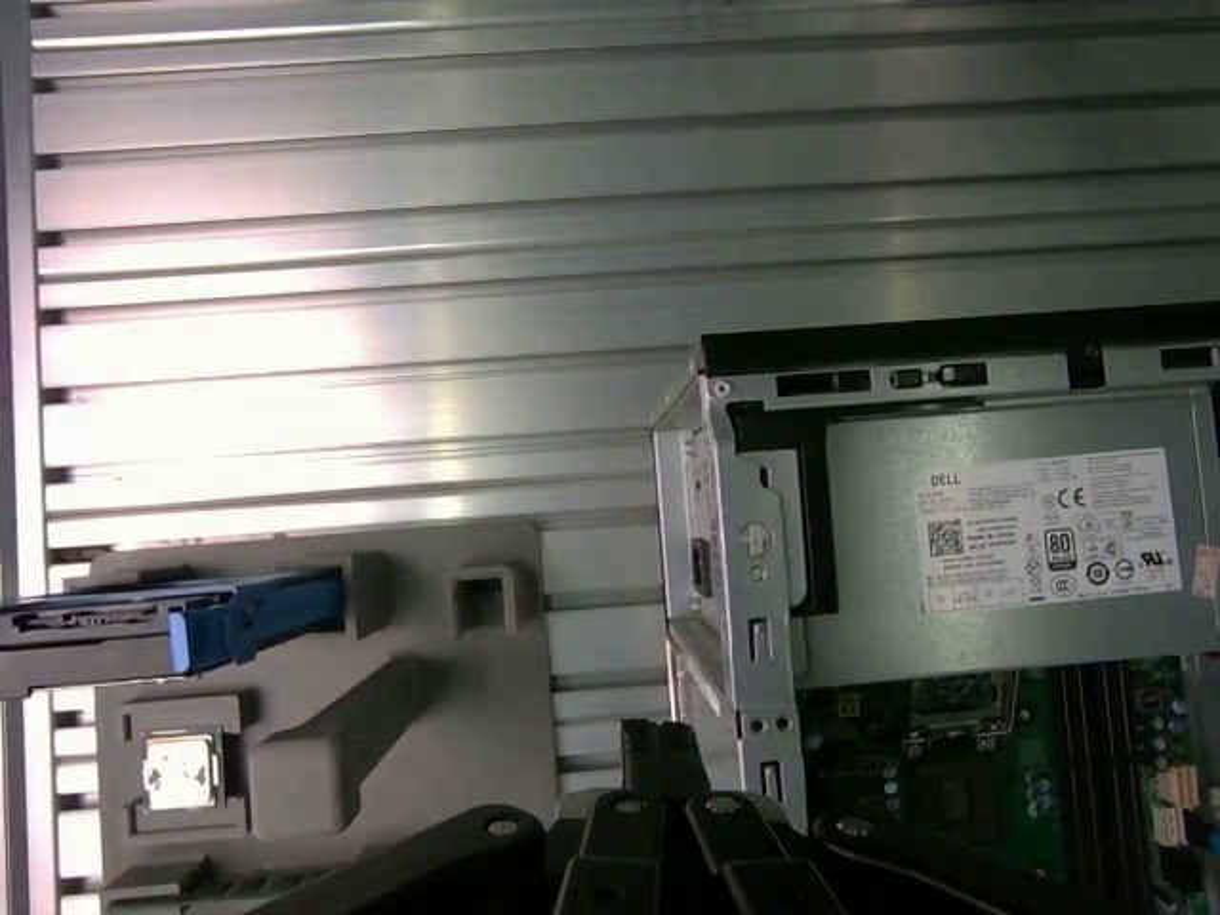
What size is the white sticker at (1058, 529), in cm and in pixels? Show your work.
True size ~ 7.7 cm
Edge pixels: (919, 543), (1173, 518)
Size in pixels = sqrt((1173 - 919)**2 + (543 - 518)**2) = 255 px
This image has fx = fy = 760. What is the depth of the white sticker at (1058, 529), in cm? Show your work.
Depth = focal length * true size / size in pixels = 760 * 7.7 / 255 = 22.9 cm
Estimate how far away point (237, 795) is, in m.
0.350
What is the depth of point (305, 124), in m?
0.381
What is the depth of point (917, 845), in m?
0.098
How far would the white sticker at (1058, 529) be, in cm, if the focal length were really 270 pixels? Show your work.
Depth = focal length * true size / size in pixels = 270 * 7.7 / 255 = 8.2 cm
